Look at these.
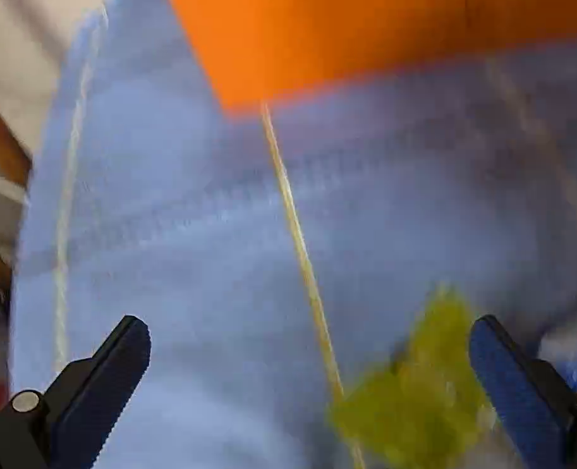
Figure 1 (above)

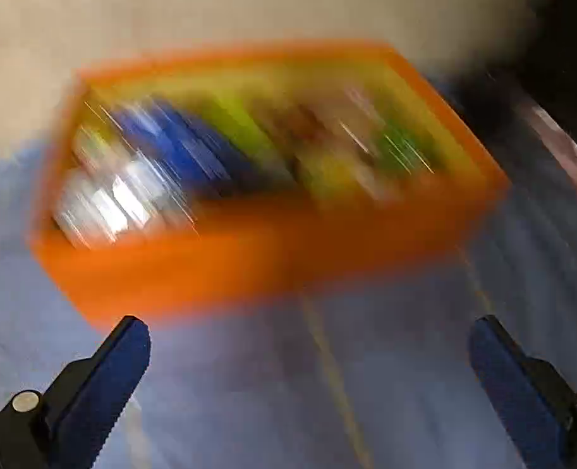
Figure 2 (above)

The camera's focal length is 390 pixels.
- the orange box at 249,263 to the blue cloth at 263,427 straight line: 13.9cm
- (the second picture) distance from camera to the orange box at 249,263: 30.7cm
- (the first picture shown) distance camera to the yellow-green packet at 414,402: 16.4cm
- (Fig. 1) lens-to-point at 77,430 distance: 6.7cm
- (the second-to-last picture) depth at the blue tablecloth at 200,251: 23.0cm
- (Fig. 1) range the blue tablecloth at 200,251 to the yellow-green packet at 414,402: 14.6cm
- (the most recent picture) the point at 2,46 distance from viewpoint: 32.4cm
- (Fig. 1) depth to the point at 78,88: 33.0cm
